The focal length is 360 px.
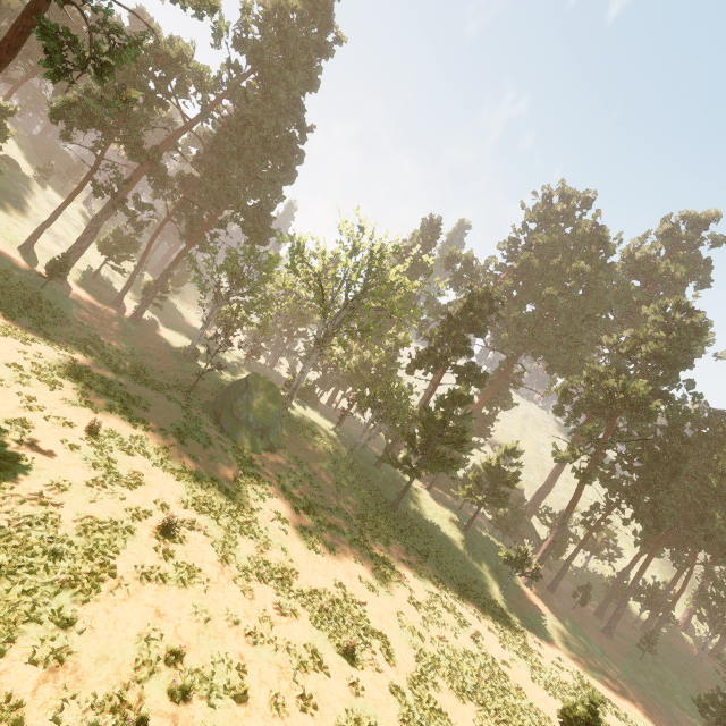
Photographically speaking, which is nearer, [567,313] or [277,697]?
[277,697]

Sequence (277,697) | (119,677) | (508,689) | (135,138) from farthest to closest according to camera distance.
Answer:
(135,138), (508,689), (277,697), (119,677)

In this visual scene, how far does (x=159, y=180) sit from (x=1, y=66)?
19.6 metres

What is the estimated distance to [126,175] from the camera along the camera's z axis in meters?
68.8

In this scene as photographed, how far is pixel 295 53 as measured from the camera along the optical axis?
3666 cm

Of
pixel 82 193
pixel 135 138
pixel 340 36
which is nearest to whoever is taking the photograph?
pixel 135 138

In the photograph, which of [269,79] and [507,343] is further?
[507,343]

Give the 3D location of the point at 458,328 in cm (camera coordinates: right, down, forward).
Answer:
(1018, -368, 3856)

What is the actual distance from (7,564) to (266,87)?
4330 centimetres

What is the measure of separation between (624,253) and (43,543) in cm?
7293

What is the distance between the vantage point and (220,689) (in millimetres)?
10148

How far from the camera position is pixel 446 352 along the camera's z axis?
3750cm

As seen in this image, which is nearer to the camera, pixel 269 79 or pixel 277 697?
pixel 277 697

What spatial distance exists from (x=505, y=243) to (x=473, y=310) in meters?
32.7

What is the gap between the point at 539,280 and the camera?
5866cm

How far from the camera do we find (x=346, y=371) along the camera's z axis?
172ft

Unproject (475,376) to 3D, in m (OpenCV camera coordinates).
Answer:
(11.94, 1.38, 38.41)

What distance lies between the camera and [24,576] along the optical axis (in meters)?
9.40

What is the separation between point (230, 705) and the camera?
9922mm

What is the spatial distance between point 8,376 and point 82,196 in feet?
236

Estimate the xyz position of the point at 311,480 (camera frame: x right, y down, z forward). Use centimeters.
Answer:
(-442, 1005, 3108)

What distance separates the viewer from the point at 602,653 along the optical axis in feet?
120

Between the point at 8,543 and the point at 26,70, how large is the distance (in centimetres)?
6645
